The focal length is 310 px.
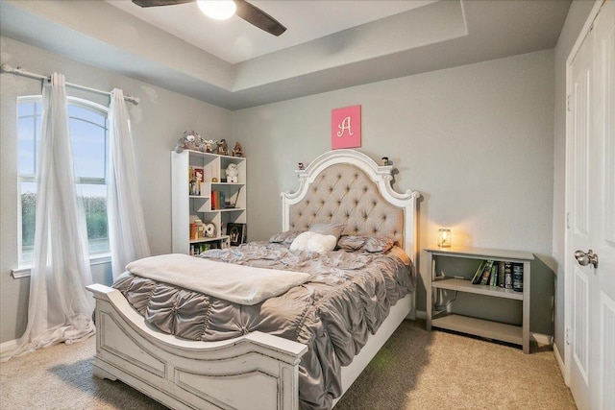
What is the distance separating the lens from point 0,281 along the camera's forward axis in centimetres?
234

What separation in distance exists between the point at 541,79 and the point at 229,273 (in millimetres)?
2764

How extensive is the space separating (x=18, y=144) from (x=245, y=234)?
234 cm

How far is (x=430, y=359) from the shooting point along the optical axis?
86.1 inches

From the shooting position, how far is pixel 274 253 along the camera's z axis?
2.54m

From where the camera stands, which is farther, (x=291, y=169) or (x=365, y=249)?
(x=291, y=169)

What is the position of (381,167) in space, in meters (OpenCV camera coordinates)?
(0.72, -0.36, 3.03)

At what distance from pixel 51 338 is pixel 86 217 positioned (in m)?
1.00

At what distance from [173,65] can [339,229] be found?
2.18m

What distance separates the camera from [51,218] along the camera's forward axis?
8.14ft

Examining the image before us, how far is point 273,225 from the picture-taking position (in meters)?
3.88

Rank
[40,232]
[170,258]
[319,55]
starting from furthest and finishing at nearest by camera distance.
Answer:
1. [319,55]
2. [40,232]
3. [170,258]

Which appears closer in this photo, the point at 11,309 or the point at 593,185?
the point at 593,185

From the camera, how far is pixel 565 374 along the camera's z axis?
192 centimetres

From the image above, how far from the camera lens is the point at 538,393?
5.94 ft

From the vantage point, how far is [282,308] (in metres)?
1.37

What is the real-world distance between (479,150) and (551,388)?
1788 millimetres

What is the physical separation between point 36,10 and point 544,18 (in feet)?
10.8

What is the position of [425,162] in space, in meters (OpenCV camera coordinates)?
(1.11, -0.40, 2.95)

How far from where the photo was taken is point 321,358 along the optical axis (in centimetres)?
132

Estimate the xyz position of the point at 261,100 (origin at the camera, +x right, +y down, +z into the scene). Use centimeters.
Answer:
(-55, -127, 377)

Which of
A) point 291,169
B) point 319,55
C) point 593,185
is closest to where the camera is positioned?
point 593,185
